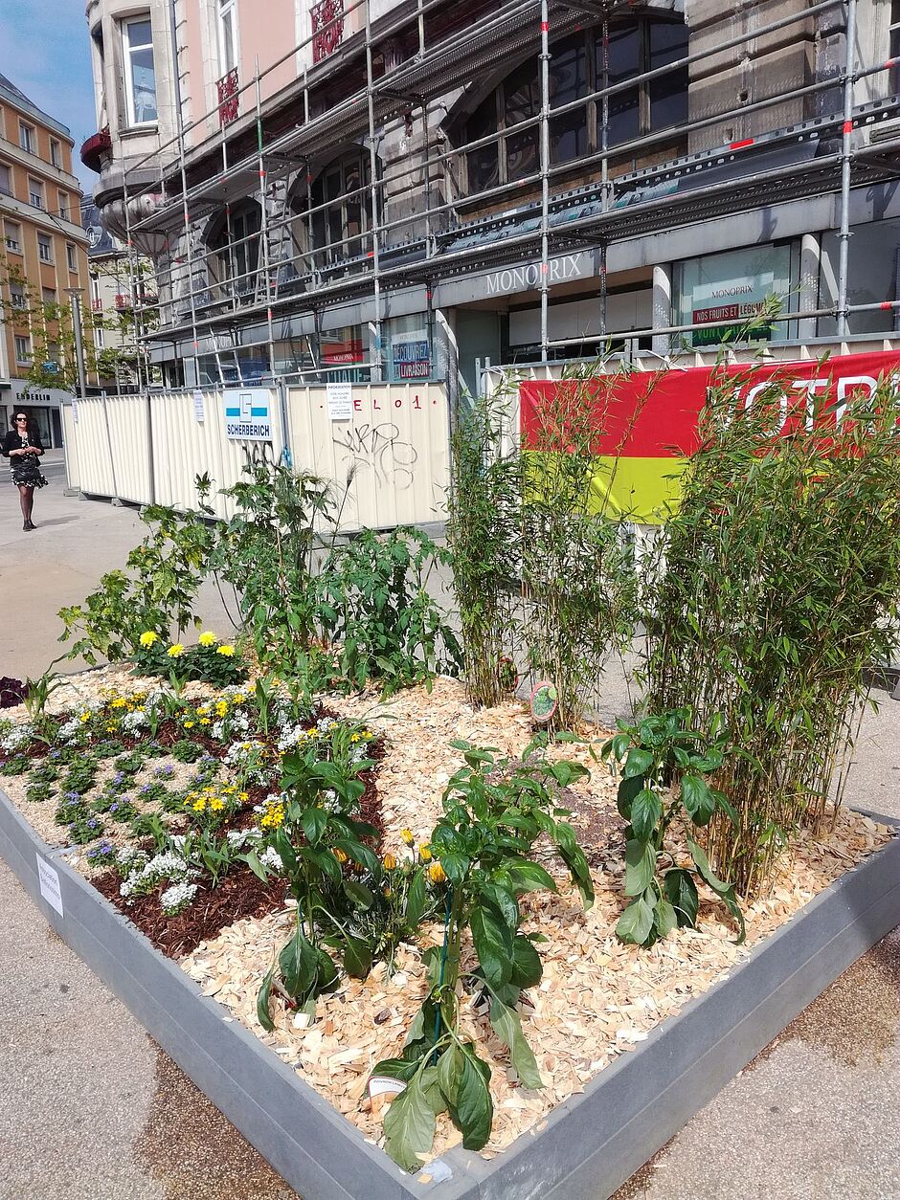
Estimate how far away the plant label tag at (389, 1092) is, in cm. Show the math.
Edge pixels: (367, 1085), (406, 1085)
Physical span: about 9.0 cm
Apparent span = 406 - 367 = 39 px
Focal length: about 920 px
Distance from the camera = focal length * physical span / apparent span = 920 * 9.0 / 39 = 212.3 cm
